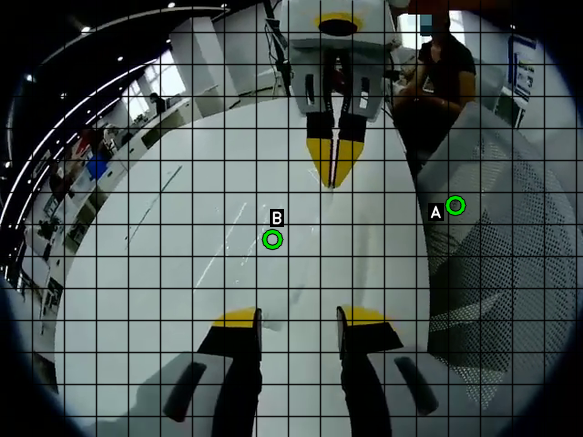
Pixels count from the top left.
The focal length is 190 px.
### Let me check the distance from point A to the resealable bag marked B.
Approximately 254 millimetres.

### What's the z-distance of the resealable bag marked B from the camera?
I'd estimate 256 millimetres.

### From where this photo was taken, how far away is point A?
It's about 188 millimetres away.

